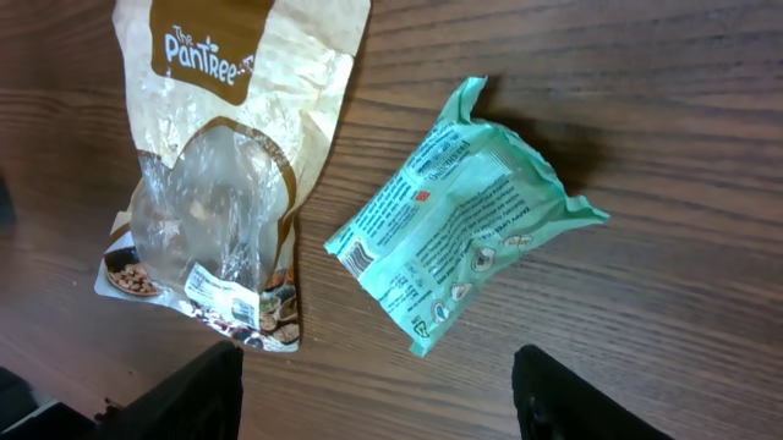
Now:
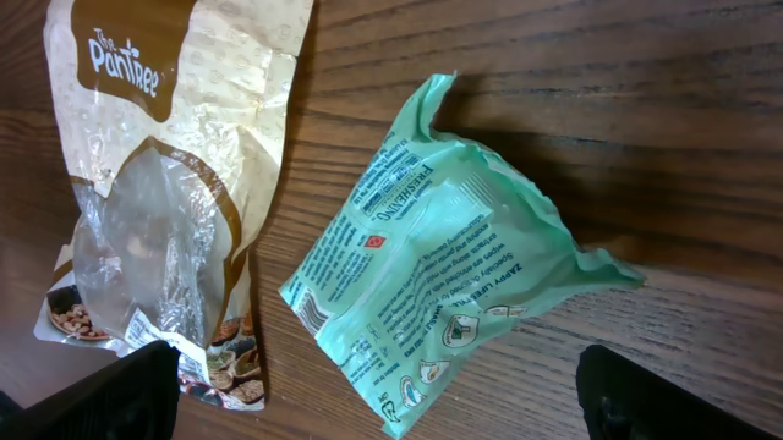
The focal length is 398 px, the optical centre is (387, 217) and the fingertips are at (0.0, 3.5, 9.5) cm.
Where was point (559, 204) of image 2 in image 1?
[555, 167]
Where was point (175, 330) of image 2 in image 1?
[233, 279]
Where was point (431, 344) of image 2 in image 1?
[462, 268]
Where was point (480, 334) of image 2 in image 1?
[495, 263]
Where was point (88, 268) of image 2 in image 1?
[148, 230]
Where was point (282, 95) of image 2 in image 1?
[339, 86]
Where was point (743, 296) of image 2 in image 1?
[670, 230]
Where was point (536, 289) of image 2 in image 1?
[539, 223]
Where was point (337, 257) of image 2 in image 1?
[390, 209]
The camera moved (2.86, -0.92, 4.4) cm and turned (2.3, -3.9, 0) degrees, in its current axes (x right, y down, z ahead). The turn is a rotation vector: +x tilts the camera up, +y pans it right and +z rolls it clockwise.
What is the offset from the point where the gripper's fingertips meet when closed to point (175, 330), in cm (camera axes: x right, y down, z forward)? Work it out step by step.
Same point in image 1: (233, 279)
Lens distortion: small
Corrected for the turn = (233, 279) rotated by (-2.3, 3.9, 0) degrees = (262, 294)
Parallax in x = 262 - 175 = 87 px
Pixels from centre = 262 - 387 = -125 px
Depth = (focal length * move right - pixels from centre * move ahead) / parallax = (398 * 2.86 - (-125) * 4.4) / 87 = (1138.28 - (-550)) / 87 = 1688.28 / 87 = 19.4 cm
Right of the camera = (x - centre x) * depth / focal length = (175 - 387) * 19.4 / 398 = -10.3 cm
Down from the camera = (y - centre y) * depth / focal length = (330 - 217) * 19.4 / 398 = 5.5 cm
Offset = (right, down, depth) - fingertips = (-10.3, 5.5, 19.4) - (0.0, 3.5, 9.5) = (-10.3, 2.0, 9.9) cm
Would the fingertips close on that exact spot? no
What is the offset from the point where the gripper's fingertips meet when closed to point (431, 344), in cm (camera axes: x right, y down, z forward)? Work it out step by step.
Same point in image 1: (462, 268)
Lens distortion: small
Corrected for the turn = (462, 268) rotated by (-2.3, 3.9, 0) degrees = (491, 285)
Parallax in x = 491 - 431 = 60 px
Pixels from centre = 491 - 387 = 104 px
Depth = (focal length * move right - pixels from centre * move ahead) / parallax = (398 * 2.86 - 104 * 4.4) / 60 = (1138.28 - 457.6) / 60 = 680.68 / 60 = 11.3 cm
Right of the camera = (x - centre x) * depth / focal length = (431 - 387) * 11.3 / 398 = 1.2 cm
Down from the camera = (y - centre y) * depth / focal length = (344 - 217) * 11.3 / 398 = 3.6 cm
Offset = (right, down, depth) - fingertips = (1.2, 3.6, 11.3) - (0.0, 3.5, 9.5) = (1.2, 0.1, 1.8) cm
Would the fingertips close on that exact spot? no
